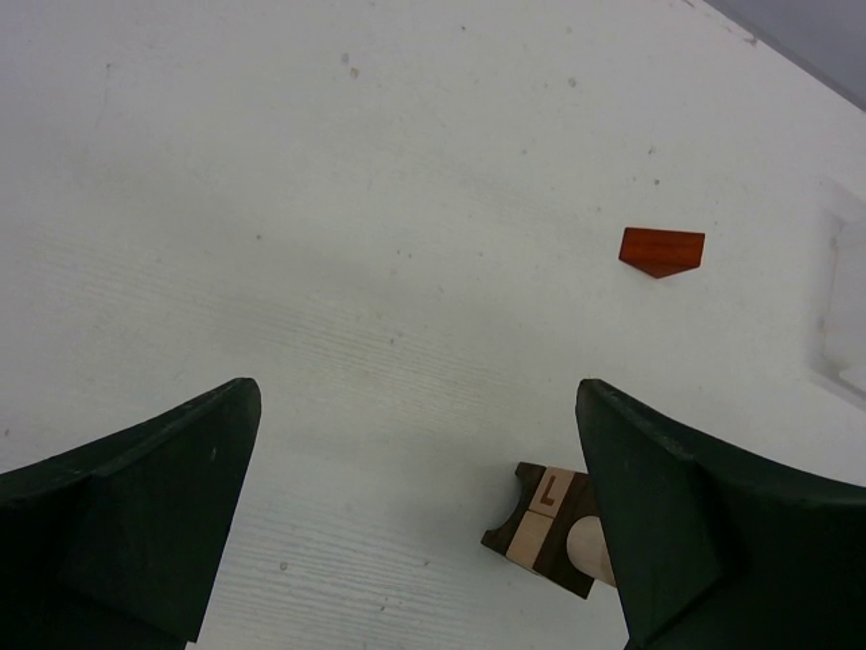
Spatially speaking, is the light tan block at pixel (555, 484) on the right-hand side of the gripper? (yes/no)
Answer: Yes
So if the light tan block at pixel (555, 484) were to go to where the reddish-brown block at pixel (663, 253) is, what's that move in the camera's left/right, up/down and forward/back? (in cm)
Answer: 10.5 to the right, 15.1 up and 9.6 forward
